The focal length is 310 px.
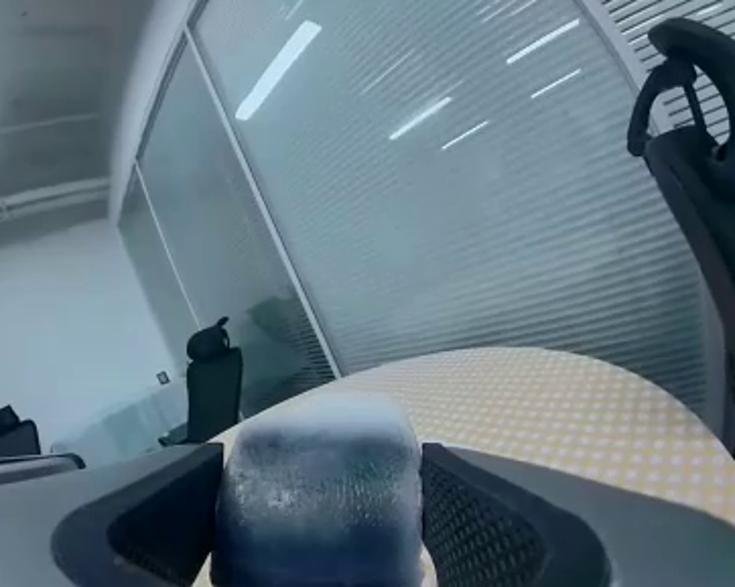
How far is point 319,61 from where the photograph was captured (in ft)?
2.500

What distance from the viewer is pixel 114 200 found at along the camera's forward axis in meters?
2.065

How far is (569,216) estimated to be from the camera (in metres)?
0.584

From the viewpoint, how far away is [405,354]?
3.070 ft

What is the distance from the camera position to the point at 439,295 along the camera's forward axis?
81.2 cm

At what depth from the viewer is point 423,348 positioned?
2.920ft

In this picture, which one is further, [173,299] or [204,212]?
[173,299]

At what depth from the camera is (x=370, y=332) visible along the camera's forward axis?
0.986 metres

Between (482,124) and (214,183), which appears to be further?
(214,183)

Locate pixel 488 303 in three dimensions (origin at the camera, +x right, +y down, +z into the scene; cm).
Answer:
(29.6, 2.4, 74.3)

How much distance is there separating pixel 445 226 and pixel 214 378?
109.7cm

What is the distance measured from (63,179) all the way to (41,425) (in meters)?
2.214

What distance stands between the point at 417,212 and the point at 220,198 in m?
0.917

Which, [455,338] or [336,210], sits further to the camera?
[336,210]

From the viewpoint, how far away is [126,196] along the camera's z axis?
190.0 cm

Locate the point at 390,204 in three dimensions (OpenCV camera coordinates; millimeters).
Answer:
(65, -237, 806)

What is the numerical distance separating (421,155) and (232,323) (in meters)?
1.245
